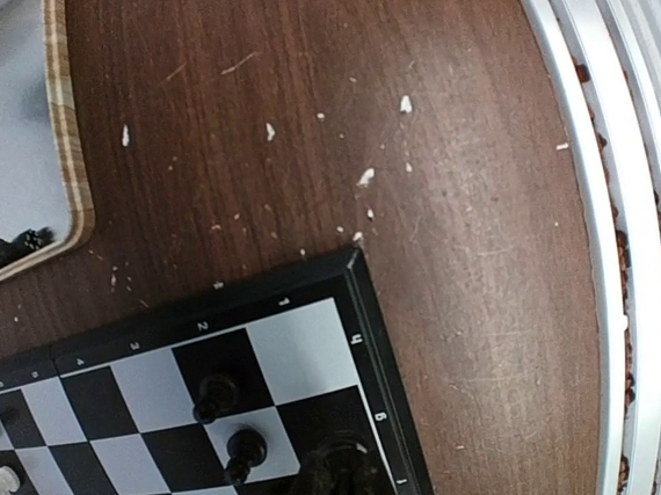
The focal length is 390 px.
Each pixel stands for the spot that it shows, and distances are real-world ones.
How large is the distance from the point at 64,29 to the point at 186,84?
3.21 inches

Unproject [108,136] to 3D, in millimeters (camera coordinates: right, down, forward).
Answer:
(-97, -50, 148)

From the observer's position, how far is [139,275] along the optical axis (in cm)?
15.1

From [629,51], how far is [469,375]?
173 millimetres

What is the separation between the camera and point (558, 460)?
0.487ft

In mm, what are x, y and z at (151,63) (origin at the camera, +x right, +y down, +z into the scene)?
(-78, -81, 146)

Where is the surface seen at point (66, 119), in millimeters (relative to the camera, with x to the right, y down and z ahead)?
(-115, -57, 139)

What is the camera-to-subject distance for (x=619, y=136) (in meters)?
0.139

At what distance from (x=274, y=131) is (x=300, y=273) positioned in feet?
0.184

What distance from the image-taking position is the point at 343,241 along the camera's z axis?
0.481 ft

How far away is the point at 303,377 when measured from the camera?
13.3cm

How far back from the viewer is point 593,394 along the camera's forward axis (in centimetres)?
14.6

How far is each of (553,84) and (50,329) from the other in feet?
0.845

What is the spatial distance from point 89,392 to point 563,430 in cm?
21.5

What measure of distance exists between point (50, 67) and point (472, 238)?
0.647 ft

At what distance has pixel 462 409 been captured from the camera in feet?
0.488

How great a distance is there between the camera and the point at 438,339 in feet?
0.483

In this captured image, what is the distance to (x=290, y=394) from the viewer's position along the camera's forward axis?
13.4 cm
